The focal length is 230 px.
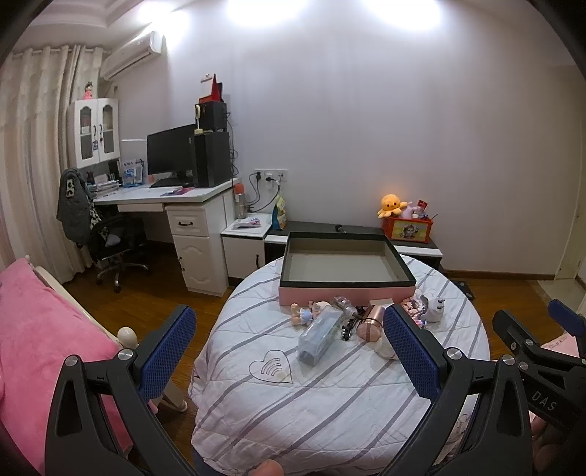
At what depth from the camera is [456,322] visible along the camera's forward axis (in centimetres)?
34.7

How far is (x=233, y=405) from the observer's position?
25.3 cm

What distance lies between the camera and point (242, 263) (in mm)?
1537

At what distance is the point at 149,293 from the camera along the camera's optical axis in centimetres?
149.4

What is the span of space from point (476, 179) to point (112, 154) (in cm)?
340.0

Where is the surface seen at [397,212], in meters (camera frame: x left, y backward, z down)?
(-0.710, -1.335, -0.185)

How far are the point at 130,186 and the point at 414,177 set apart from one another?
2.531m

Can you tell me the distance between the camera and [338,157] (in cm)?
147.2

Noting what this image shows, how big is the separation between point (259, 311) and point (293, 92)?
4.879 feet

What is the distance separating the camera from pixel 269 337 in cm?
36.2

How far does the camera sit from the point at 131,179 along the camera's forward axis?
5.978ft

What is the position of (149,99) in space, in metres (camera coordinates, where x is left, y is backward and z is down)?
(1.301, -1.512, -1.326)

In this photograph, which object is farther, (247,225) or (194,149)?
(247,225)

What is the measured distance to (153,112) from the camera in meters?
1.567

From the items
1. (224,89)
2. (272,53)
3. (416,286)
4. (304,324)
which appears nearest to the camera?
(304,324)

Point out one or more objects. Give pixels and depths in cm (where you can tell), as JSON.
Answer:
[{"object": "white desk", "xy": [171, 200], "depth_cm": 124.7}, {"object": "speaker tower", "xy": [213, 157], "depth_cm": 134.7}, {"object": "black monitor", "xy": [170, 152], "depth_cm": 153.0}, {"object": "air conditioner", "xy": [132, 55]}]

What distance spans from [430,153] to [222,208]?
1523mm

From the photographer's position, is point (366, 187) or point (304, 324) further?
point (366, 187)
